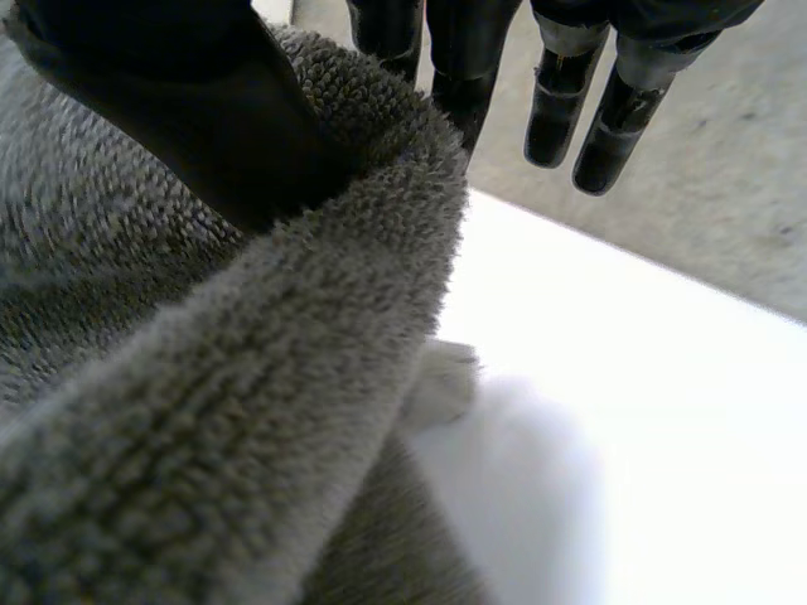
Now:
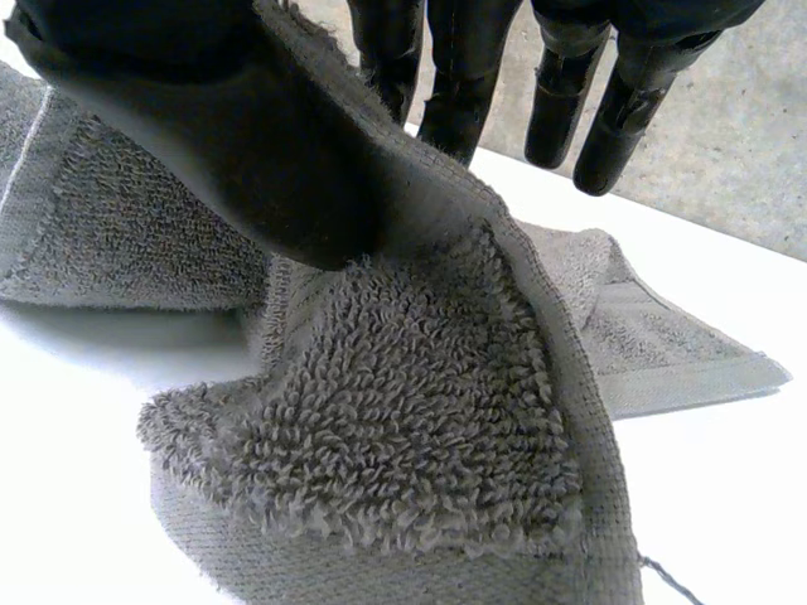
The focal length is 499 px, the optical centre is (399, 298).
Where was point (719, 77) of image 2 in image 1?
out of view
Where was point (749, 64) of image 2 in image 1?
out of view
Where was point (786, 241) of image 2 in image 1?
out of view
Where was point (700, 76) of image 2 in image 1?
out of view
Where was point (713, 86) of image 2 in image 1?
out of view
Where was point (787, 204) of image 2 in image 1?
out of view
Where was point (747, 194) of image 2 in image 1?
out of view
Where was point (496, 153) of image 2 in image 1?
[594, 238]
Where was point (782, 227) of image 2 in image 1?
out of view
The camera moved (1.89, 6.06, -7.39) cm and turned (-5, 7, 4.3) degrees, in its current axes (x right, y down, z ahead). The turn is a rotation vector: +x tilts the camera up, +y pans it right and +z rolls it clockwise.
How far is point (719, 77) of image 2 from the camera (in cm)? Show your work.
Same point in image 1: out of view, so can't triangulate
Depth by eye ≈ 53.9 cm
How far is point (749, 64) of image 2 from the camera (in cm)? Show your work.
Same point in image 1: out of view, so can't triangulate
Depth by eye ≈ 52.3 cm
